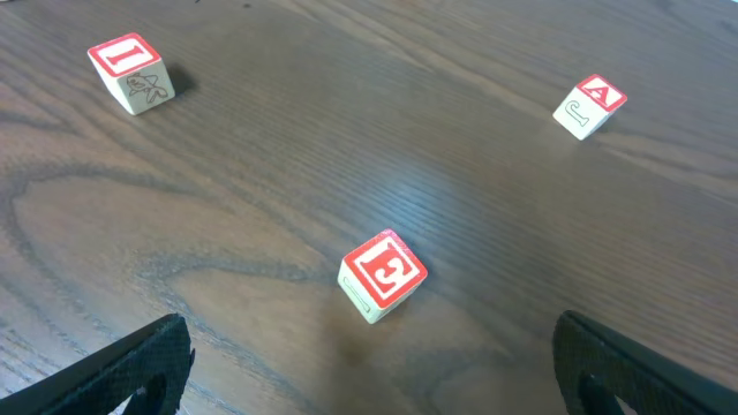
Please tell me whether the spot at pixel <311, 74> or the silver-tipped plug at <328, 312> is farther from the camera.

Not in frame.

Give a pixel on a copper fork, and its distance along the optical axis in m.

Copper fork not found.

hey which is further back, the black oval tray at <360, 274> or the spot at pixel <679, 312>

Not in this picture.

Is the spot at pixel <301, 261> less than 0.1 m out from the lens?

No.

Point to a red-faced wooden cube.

<383, 274>

